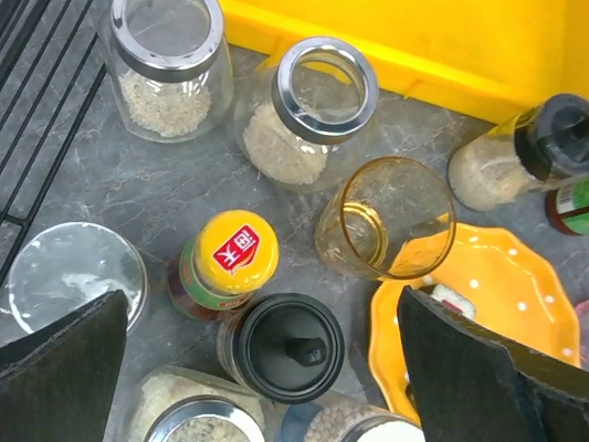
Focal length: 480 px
<question>Suppose the picture is drawn on a screen starting at its top row. Which shows up first, the yellow cap at (237, 239) or the black-lidded jar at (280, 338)?</question>
<answer>the yellow cap</answer>
<question>Suppose the image is mirrored top-to-bottom; is the black-lidded jar then positioned higher in it than the yellow cap at (237, 239)?</question>
<answer>yes</answer>
